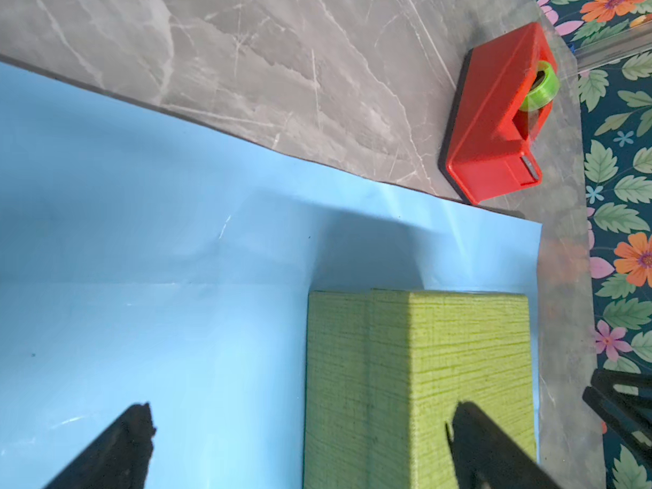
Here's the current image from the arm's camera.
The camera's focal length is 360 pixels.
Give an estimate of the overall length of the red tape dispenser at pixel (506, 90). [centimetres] around 15.8cm
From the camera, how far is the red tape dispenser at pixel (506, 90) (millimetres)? around 318mm
